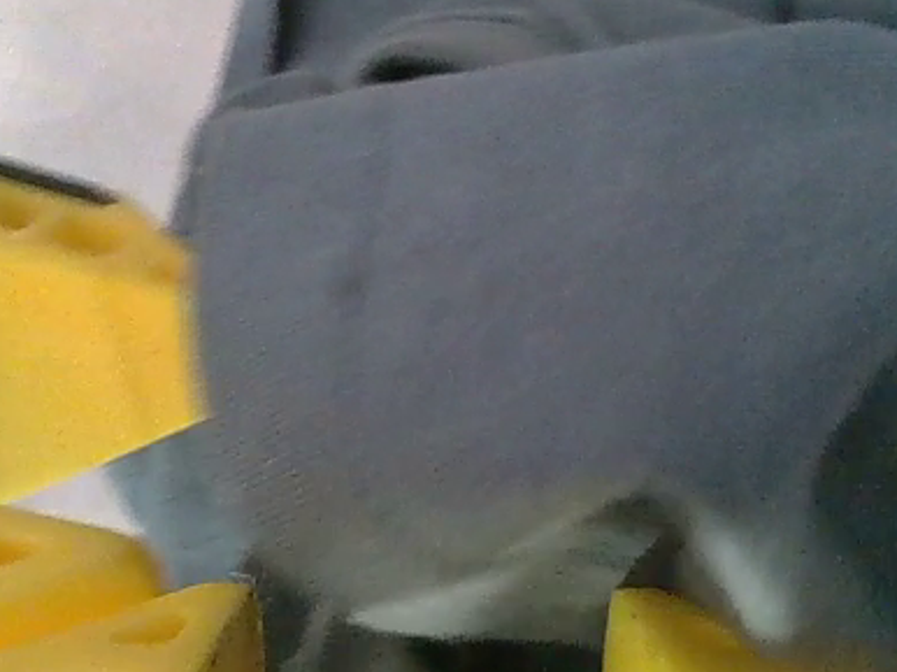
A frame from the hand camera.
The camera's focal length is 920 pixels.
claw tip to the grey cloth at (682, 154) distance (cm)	5.4
